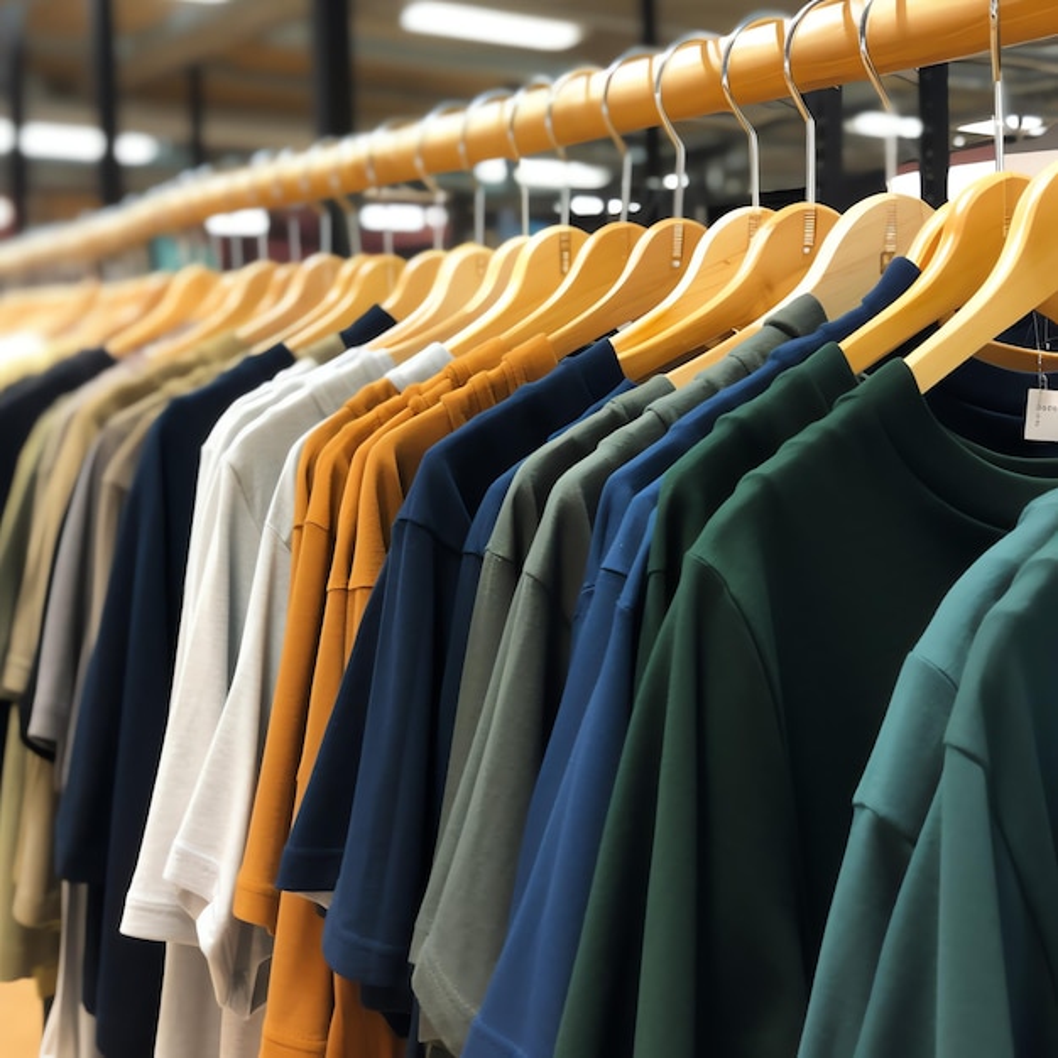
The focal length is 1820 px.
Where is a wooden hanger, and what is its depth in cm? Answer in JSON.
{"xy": [736, 283], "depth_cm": 120.2}
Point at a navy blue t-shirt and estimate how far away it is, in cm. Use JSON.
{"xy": [416, 687], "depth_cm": 109.2}
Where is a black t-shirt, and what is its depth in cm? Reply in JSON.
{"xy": [137, 710], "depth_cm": 130.9}
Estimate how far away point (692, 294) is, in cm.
123.5
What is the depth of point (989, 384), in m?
1.152
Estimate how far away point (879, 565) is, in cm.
97.7
